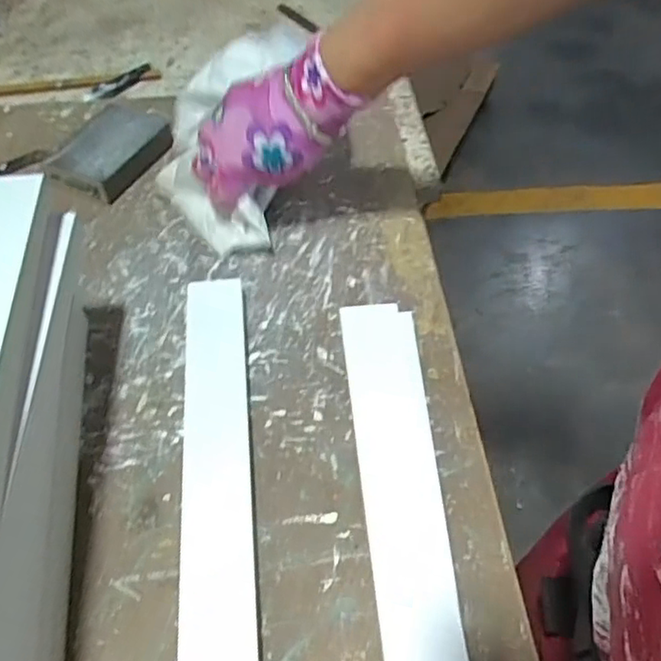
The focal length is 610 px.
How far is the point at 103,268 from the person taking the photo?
49.5cm

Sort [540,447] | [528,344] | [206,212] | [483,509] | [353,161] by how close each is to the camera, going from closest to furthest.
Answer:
1. [483,509]
2. [206,212]
3. [353,161]
4. [540,447]
5. [528,344]

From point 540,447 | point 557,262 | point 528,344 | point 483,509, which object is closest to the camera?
point 483,509

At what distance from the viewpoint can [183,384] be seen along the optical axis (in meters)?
0.42

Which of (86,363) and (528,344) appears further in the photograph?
(528,344)

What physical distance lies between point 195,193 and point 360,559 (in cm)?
32.3

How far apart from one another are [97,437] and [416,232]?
298mm

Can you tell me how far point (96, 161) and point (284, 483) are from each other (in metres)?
0.35

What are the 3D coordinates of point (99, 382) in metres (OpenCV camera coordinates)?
(-0.163, 0.037, 0.428)

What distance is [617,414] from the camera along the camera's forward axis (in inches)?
56.39

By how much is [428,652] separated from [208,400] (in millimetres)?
207

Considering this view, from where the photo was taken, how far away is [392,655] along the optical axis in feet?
0.93

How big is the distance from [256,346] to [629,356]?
1367mm

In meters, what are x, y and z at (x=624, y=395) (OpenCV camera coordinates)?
(0.707, 0.157, 1.461)

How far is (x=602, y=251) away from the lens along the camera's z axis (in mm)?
1778

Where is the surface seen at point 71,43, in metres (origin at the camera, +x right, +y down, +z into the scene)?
(-0.322, -0.357, 0.757)

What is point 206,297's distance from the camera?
1.510 ft

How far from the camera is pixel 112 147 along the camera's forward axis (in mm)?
560

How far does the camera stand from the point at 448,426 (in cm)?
40.4

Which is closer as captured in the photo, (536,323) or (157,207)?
(157,207)

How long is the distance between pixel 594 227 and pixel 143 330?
1.67 m

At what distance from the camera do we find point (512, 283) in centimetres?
174.4

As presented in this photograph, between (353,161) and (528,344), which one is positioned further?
(528,344)
